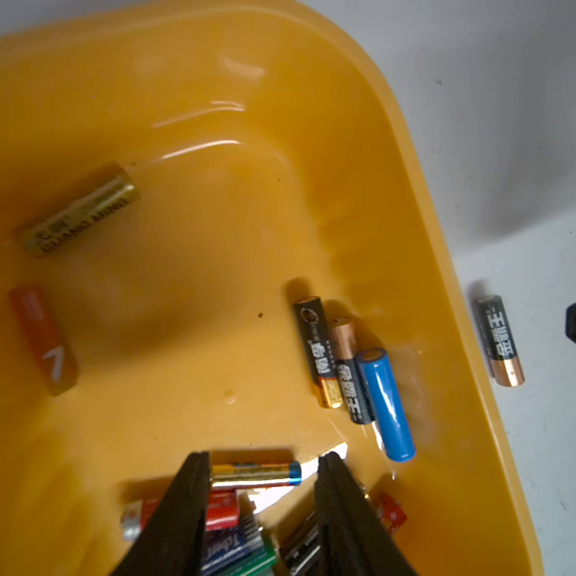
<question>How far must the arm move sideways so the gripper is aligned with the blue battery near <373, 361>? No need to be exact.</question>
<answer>right: 0.05 metres</answer>
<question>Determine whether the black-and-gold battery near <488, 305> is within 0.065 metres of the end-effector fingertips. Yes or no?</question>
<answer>no</answer>
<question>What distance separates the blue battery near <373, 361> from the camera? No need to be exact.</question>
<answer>0.15 metres</answer>
